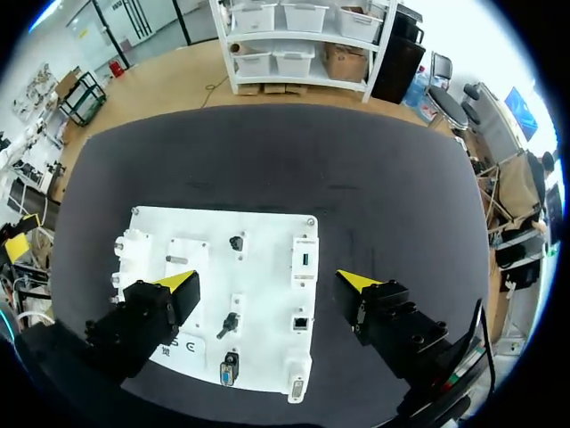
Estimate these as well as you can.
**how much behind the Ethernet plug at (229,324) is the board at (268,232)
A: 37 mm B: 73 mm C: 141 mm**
B: 73 mm

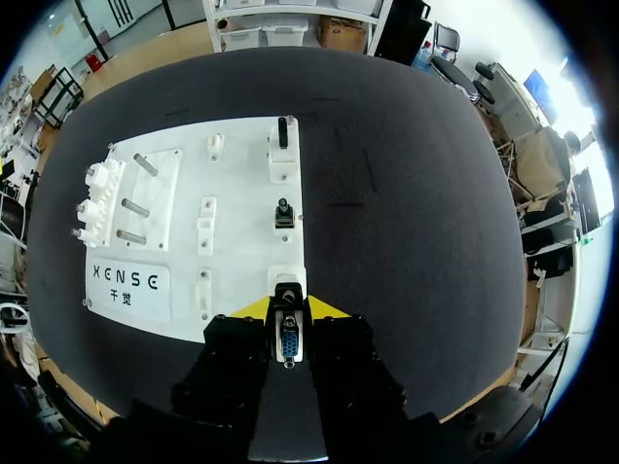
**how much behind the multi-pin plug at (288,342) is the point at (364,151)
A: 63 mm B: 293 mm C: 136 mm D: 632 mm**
C: 136 mm

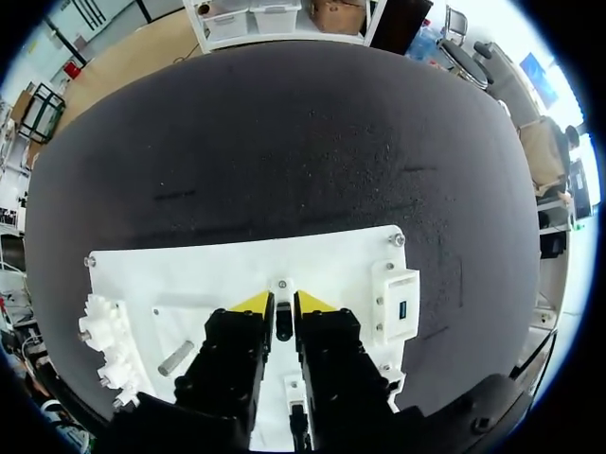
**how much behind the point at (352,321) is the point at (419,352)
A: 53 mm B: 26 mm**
A: 53 mm

